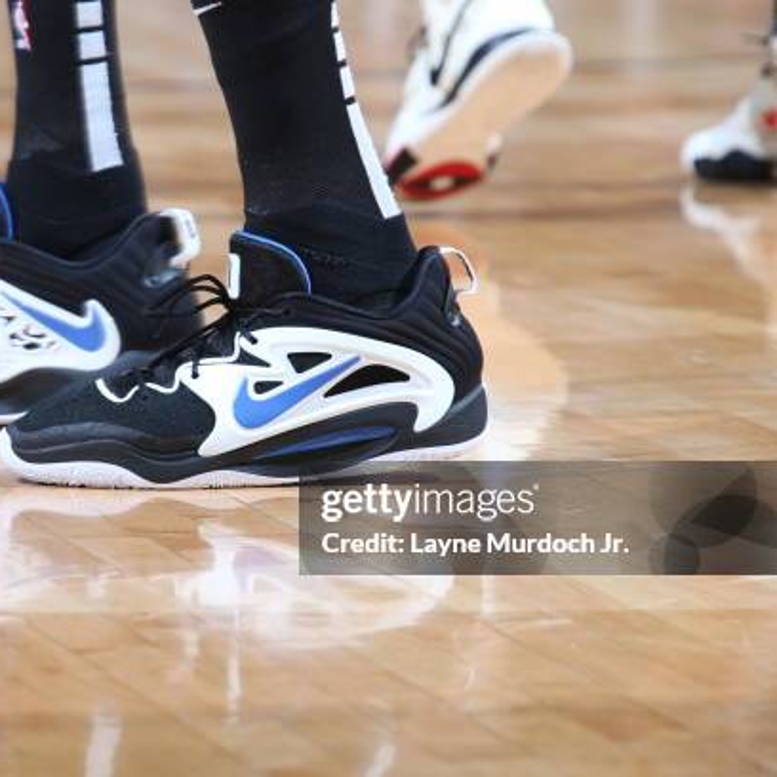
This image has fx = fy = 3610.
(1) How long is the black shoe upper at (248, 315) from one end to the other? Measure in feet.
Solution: 1.0
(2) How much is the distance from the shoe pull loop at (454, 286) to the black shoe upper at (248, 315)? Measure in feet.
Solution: 0.5
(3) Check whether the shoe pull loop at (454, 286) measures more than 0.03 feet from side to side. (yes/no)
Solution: Yes.
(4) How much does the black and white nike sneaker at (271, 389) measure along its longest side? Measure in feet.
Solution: 1.1
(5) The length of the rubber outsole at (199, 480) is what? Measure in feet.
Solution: 1.0
